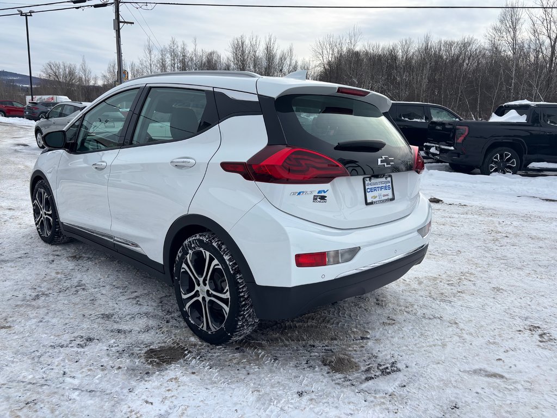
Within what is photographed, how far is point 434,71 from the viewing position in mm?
50031

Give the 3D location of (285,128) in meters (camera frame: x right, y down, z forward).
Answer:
(0.04, -0.47, 2.45)

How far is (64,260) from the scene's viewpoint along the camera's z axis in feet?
14.3

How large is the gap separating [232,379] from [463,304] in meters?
2.11

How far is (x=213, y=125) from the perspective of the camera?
2723 mm

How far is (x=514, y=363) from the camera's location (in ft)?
8.73

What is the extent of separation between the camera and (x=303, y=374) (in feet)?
8.32

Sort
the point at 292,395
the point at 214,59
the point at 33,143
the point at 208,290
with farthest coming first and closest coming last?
1. the point at 214,59
2. the point at 33,143
3. the point at 208,290
4. the point at 292,395

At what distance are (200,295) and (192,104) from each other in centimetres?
133

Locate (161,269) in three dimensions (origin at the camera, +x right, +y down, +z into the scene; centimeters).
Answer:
(-87, 45, 314)

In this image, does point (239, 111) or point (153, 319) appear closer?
point (239, 111)

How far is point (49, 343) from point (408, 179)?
2705mm

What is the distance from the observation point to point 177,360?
8.66 feet

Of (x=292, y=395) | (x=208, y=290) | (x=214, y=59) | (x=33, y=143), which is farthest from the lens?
(x=214, y=59)

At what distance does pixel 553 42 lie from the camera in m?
26.9

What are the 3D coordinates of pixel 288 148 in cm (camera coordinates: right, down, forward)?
(6, -34, 238)

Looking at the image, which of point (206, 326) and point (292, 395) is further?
point (206, 326)

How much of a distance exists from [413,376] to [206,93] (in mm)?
2235

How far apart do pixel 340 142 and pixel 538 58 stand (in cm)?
3280

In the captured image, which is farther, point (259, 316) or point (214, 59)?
point (214, 59)

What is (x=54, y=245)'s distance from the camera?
485 centimetres

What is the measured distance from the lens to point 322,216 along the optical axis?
242cm

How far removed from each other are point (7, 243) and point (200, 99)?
11.3ft
